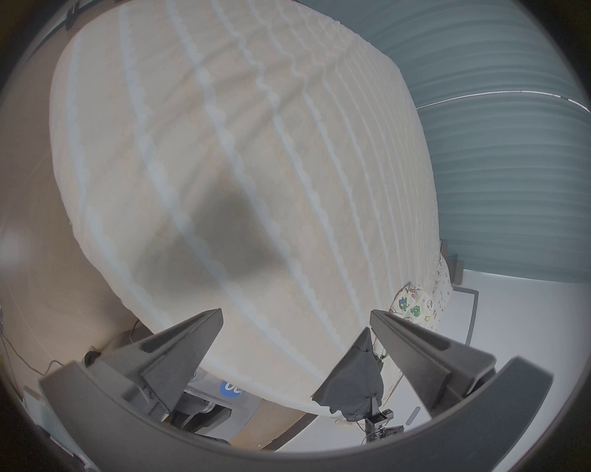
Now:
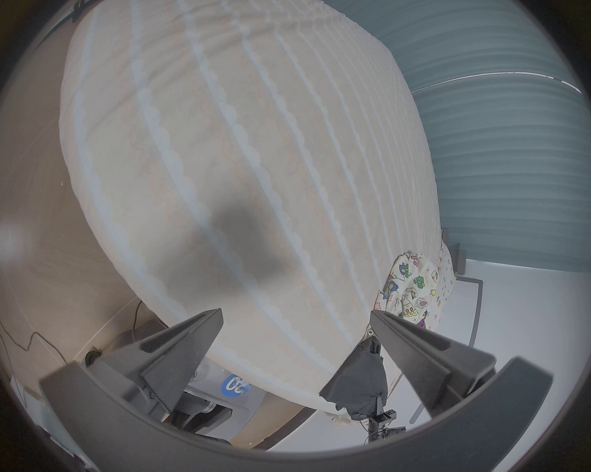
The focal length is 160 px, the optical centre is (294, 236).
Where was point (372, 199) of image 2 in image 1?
[381, 257]
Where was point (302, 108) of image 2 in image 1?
[333, 198]
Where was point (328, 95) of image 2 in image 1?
[353, 169]
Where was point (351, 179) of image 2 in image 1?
[366, 250]
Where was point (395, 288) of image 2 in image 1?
hidden
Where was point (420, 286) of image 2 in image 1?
[416, 314]
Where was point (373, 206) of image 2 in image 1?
[381, 262]
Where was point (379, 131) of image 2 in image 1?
[392, 185]
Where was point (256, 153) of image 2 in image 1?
[299, 262]
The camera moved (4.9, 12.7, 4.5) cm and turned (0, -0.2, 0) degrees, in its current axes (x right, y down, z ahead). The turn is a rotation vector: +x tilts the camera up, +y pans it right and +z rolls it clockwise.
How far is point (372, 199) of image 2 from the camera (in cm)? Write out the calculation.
Same point in image 1: (381, 257)
Lens distortion: too large to triangulate
Depth ~ 30.6 cm
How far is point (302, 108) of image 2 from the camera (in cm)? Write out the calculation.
Same point in image 1: (333, 198)
Lens distortion: too large to triangulate
Depth ~ 19.2 cm
